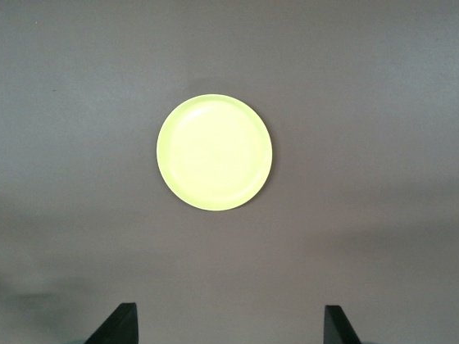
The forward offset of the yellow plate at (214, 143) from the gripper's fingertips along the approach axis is 366 millimeters.
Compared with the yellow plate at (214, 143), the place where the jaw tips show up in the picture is lower.
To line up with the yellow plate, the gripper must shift left.
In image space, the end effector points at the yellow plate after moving up.
